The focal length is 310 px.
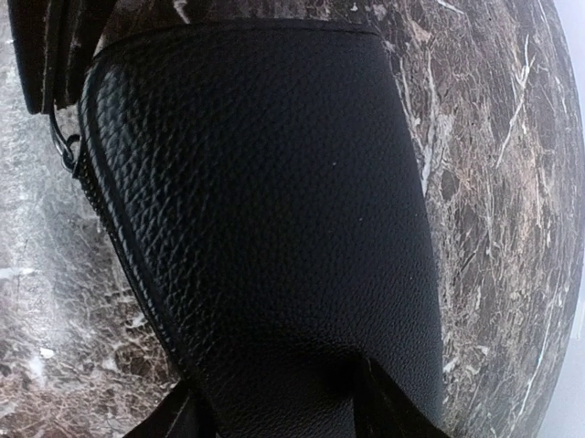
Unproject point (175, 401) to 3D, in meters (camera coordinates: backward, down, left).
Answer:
(-0.068, 0.047, 0.028)

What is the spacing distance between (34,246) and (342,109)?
10.7 centimetres

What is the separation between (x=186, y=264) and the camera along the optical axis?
6.2 centimetres

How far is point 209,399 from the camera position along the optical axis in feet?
0.22

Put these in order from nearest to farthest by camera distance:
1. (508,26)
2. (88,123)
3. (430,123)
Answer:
(88,123), (430,123), (508,26)

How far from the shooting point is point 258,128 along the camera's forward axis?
6.8cm

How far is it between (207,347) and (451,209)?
0.14 meters

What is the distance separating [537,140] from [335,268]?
0.809 feet

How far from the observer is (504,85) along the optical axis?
0.573 feet

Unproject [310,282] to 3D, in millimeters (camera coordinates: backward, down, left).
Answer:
(-78, 16, -7)

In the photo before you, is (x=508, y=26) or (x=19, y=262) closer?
(x=19, y=262)

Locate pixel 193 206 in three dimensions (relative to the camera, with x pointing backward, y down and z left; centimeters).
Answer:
(-6.2, -0.3, 1.9)

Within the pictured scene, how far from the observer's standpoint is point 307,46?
0.07 m

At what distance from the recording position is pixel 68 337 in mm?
87

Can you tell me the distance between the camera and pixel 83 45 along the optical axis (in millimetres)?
46

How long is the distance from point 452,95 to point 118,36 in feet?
0.55

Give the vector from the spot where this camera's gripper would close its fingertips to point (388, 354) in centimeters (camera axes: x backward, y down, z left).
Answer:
(-0.2, -0.6, -3.5)

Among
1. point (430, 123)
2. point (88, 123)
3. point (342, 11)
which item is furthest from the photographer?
point (430, 123)

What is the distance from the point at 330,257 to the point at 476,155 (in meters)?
0.14

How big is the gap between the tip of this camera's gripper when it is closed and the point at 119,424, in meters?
0.07

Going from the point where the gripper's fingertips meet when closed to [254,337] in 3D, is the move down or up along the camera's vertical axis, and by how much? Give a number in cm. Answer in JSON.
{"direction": "up", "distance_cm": 2.4}

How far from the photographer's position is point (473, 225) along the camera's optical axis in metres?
0.16

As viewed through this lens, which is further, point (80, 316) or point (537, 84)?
point (537, 84)

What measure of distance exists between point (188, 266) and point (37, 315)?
7.3 cm

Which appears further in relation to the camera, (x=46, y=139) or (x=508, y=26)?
(x=508, y=26)

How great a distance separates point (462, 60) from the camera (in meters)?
0.15

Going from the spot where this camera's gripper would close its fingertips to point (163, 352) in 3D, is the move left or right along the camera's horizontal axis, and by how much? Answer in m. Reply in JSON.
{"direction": "left", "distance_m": 0.044}
